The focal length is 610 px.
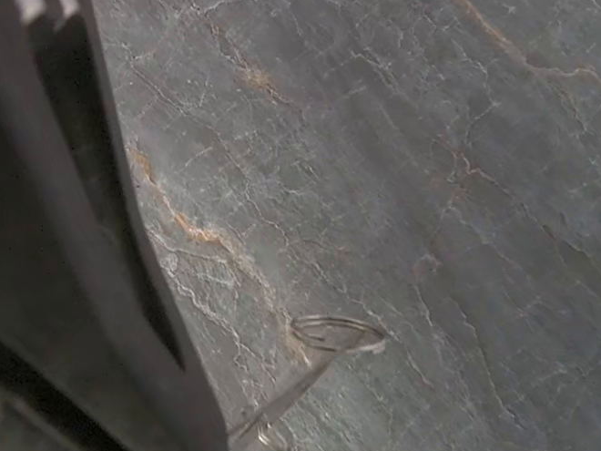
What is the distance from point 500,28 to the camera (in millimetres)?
482

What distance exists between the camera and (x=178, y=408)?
0.07 meters

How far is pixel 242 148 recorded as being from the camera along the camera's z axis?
40.4 centimetres

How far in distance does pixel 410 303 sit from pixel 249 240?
10.3 cm

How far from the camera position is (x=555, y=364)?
40.9cm

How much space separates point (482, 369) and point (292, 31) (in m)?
0.24

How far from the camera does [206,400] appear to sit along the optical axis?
0.296 ft

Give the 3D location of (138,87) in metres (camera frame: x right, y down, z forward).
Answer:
(-0.112, -0.089, 0.400)

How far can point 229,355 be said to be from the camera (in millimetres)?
362

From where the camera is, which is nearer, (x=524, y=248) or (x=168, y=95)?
(x=168, y=95)

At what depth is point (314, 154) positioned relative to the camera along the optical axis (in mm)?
415

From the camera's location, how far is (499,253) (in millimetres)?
424

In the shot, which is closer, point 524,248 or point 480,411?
point 480,411

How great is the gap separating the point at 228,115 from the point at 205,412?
33.8cm

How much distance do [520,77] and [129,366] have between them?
45.2 centimetres

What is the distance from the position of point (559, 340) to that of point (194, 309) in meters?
0.22

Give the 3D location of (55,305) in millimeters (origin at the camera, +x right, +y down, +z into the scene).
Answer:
(-25, 7, 57)

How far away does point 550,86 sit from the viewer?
475 millimetres

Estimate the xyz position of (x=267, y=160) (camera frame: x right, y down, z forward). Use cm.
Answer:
(-2.6, -4.0, 40.6)

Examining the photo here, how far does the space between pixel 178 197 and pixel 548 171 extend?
247 mm
